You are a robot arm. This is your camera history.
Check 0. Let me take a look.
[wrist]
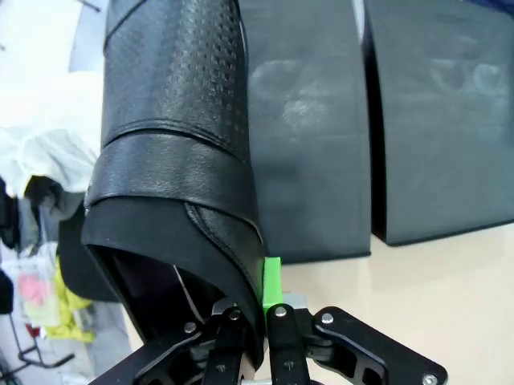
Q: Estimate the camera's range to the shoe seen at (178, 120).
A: about 0.097 m
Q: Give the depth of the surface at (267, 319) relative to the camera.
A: about 0.106 m
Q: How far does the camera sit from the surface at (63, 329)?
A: about 1.073 m
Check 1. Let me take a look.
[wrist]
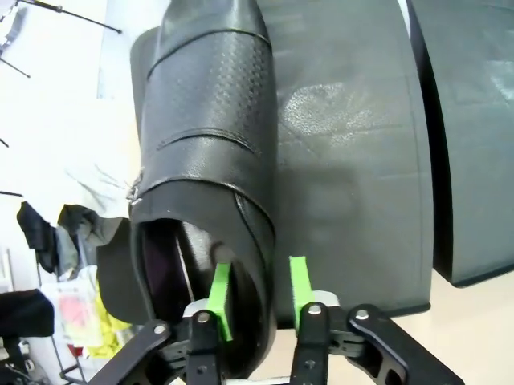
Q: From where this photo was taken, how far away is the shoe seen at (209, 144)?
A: about 0.131 m
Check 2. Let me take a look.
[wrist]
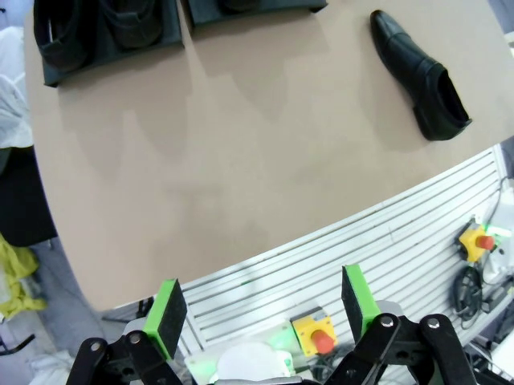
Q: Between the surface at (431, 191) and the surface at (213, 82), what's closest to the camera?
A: the surface at (213, 82)
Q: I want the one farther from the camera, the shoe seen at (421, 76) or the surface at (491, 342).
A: the surface at (491, 342)
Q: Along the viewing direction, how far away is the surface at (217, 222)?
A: about 0.422 m
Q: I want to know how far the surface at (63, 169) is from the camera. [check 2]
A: about 0.381 m
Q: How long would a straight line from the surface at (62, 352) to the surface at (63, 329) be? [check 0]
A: about 0.390 m
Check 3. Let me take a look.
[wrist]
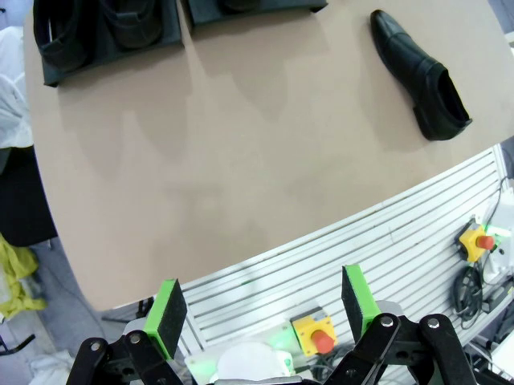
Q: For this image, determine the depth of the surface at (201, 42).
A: about 0.410 m
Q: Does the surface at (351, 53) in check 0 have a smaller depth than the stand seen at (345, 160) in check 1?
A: no
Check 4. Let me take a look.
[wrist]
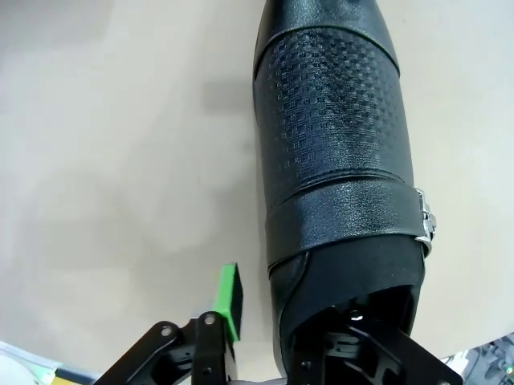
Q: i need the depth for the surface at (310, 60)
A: about 0.114 m
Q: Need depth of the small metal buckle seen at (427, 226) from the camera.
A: about 0.105 m
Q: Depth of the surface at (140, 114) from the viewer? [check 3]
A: about 0.399 m
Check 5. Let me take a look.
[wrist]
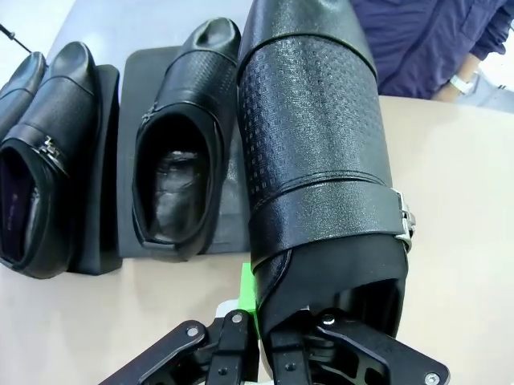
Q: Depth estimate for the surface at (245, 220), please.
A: about 0.304 m
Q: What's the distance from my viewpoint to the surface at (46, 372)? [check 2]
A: about 1.123 m
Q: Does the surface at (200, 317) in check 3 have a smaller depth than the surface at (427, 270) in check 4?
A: no
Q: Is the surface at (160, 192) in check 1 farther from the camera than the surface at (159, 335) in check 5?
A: no
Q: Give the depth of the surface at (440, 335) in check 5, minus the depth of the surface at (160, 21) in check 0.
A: 0.237 m
